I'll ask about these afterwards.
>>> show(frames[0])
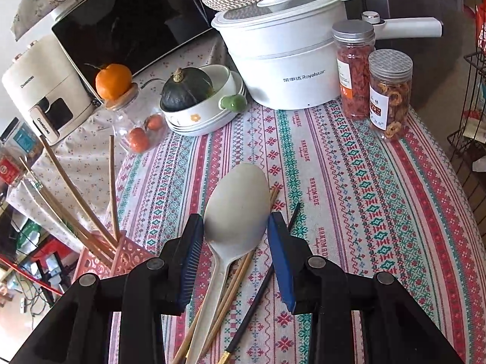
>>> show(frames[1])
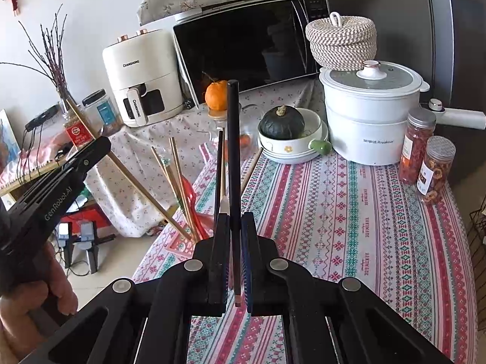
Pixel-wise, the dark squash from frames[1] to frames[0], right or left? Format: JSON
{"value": "left"}
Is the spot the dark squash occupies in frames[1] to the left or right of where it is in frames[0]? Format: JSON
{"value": "right"}
